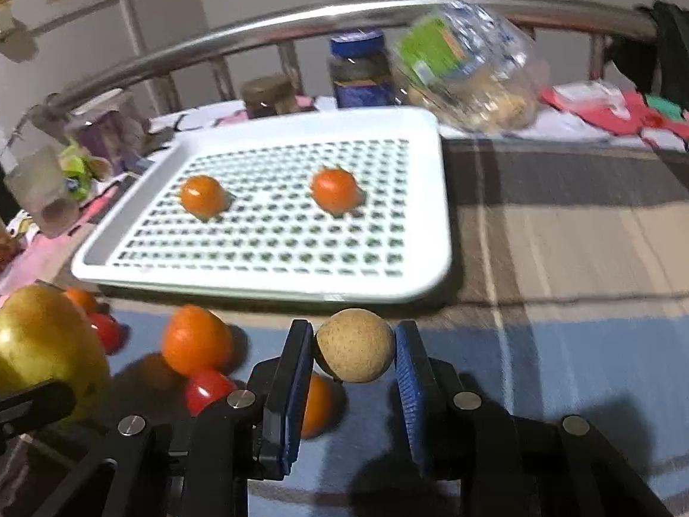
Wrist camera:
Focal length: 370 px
What's the minimum gripper opening that fits around the small round tan fruit seen at (357,343)?
Answer: 24 mm
Estimate how far from the lens the white slotted tray seen at (274,246) is.
Answer: 281 mm
Could you estimate how far the small round tan fruit seen at (357,343) is from the camera?
Answer: 111 mm
